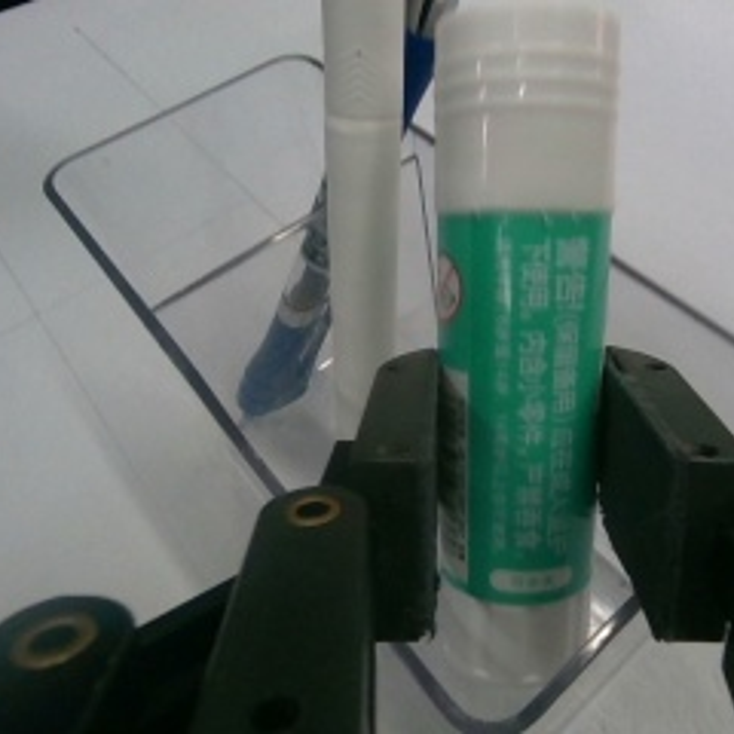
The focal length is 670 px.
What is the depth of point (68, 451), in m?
0.208
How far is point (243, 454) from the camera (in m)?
0.202
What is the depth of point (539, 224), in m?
0.086
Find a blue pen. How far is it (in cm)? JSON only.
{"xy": [279, 371], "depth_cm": 18.3}
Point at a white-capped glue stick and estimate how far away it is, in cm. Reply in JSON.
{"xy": [527, 68], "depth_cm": 8.1}
